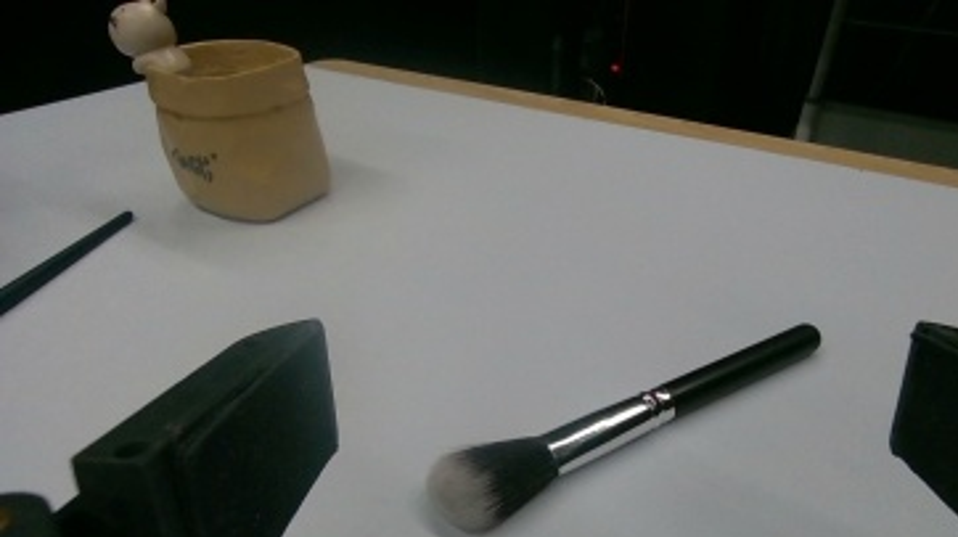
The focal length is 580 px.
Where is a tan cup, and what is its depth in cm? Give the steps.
Location: (236, 112)
Endpoints: (165, 148), (314, 111)
Size in pixels = sqrt((314 - 165)^2 + (148 - 111)^2) = 154 px
Actual size ≈ 7.7 cm
Depth = focal length * actual size / size in pixels = 580 * 7.7 / 154 = 29.0 cm
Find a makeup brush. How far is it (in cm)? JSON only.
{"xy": [488, 477], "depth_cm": 15.7}
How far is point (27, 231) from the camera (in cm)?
30.1
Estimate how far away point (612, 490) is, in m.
0.173
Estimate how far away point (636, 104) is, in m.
1.908
